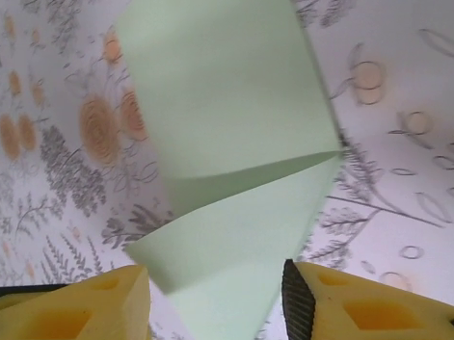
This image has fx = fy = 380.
Q: How far away along the pointing direction is the thin pale green paper located at (233, 102) from the gripper fingertips? In cm, please.
A: 8 centimetres
Q: How far vertically does the thin pale green paper located at (233, 102) sit from the gripper's forward line, in the gripper's own frame? In cm, please.
A: 2 centimetres up
